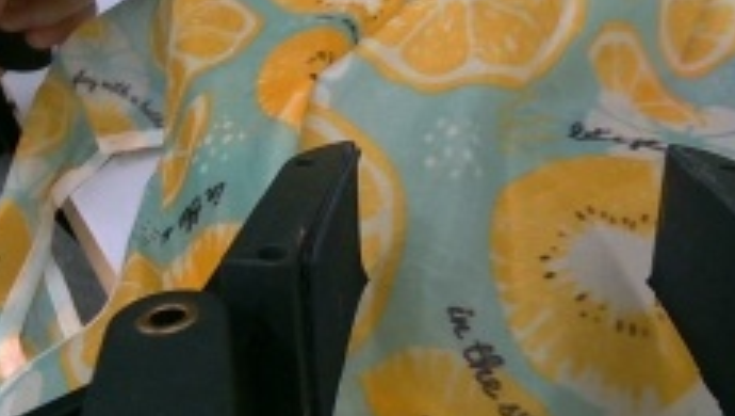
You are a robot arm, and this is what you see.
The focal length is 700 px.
* **far object the spot at (91, 286) vs the spot at (321, 324):** The spot at (91, 286)
* **the spot at (455, 273) observed depth:** 12 centimeters
* **direct distance the spot at (321, 324)–the spot at (359, 379):** 5 centimeters
* **the spot at (666, 401) depth estimate:** 12 centimeters
* **the spot at (359, 379) observed depth:** 12 centimeters
